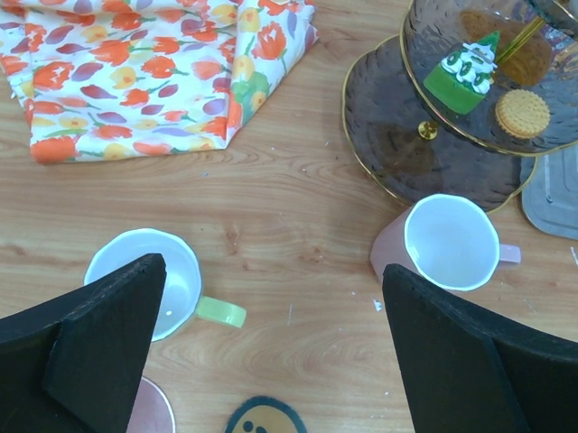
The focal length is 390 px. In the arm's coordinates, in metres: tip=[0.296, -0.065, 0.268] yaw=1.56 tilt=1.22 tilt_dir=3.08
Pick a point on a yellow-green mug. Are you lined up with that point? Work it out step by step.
Yellow-green mug: pixel (187, 304)
Going straight down, the gripper lands at: (245, 324)
Gap right in the picture ≈ -0.048 m
Gap up in the picture ≈ 0.005 m
Picture right, in the arm's axes = (cos(yaw), sin(yaw)) = (cos(1.56), sin(1.56)) = (0.011, 1.000)
Picture up, in the arm's axes = (-sin(yaw), cos(yaw)) = (-1.000, 0.011)
Move = gap right · picture right + gap up · picture up = -0.048 · (0.011, 1.000) + 0.005 · (-1.000, 0.011) = (-0.006, -0.048) m
Goal = tip + move = (0.296, -0.065) + (-0.006, -0.048) = (0.290, -0.113) m
Distance to move = √((-0.006)² + (-0.048)²) = 0.048 m
Lined up (within 0.02 m)? 0.048 ≥ 0.02, so no
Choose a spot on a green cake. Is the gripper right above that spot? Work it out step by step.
Green cake: pixel (458, 81)
Going straight down, the gripper lands at: (245, 324)
Gap right in the picture ≈ 0.163 m
Gap up in the picture ≈ 0.188 m
Picture right, in the arm's axes = (cos(yaw), sin(yaw)) = (cos(1.56), sin(1.56)) = (0.011, 1.000)
Picture up, in the arm's axes = (-sin(yaw), cos(yaw)) = (-1.000, 0.011)
Move = gap right · picture right + gap up · picture up = 0.163 · (0.011, 1.000) + 0.188 · (-1.000, 0.011) = (-0.186, 0.165) m
Goal = tip + move = (0.296, -0.065) + (-0.186, 0.165) = (0.110, 0.100) m
Distance to move = √((-0.186)² + 0.165²) = 0.249 m
Lined up (within 0.02 m)? 0.249 ≥ 0.02, so no
